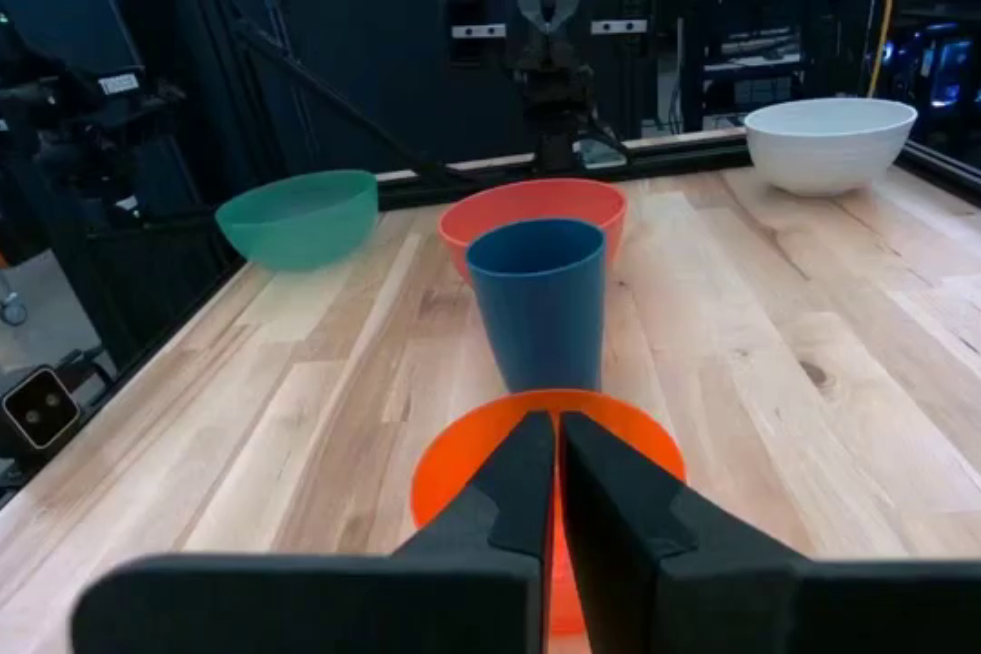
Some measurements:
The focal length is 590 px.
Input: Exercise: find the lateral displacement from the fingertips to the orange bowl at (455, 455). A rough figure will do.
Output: left by 31 millimetres
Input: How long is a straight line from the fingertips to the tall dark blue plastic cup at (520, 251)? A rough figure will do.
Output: approximately 256 millimetres
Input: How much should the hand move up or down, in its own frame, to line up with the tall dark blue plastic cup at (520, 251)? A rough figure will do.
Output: down by 24 millimetres
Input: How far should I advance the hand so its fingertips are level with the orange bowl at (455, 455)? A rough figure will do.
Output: approximately 153 millimetres
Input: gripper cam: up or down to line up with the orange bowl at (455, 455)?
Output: down
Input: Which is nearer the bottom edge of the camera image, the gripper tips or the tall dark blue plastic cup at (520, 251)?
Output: the gripper tips
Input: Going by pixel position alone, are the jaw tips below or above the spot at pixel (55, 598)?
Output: above
